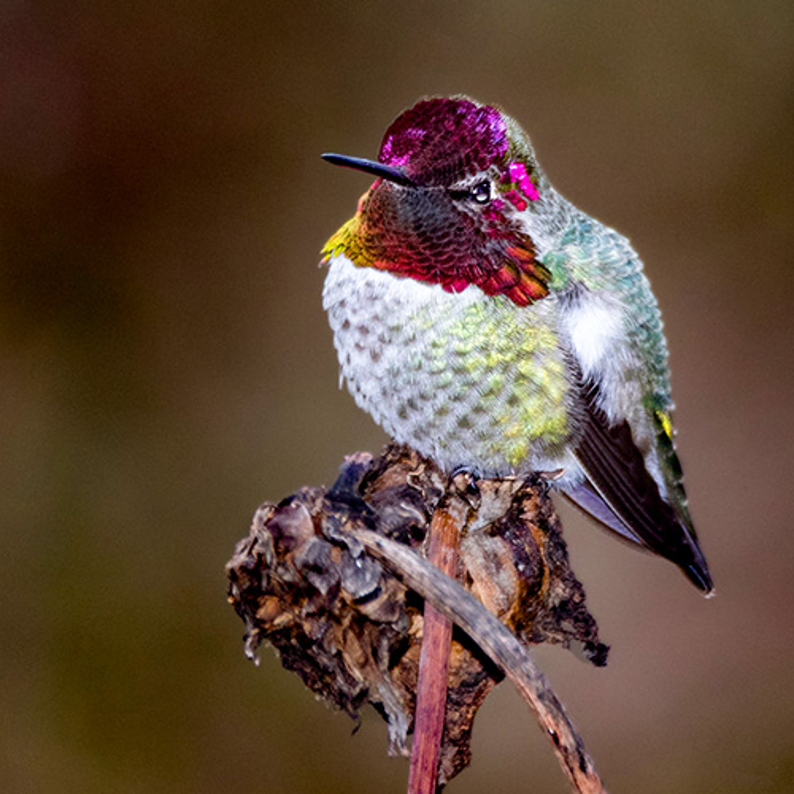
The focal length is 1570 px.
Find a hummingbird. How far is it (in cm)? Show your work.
Location: (507, 324)
Endpoints: (383, 138), (707, 591)
Apparent span = sqrt((707 - 383)^2 + (591 - 138)^2) = 557 px
Actual span: about 7.5 cm
Distance = focal length * actual span / apparent span = 1570 * 7.5 / 557 = 21.1 cm
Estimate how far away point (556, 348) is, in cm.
21.4
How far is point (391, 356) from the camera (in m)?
0.210
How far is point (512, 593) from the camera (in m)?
0.175
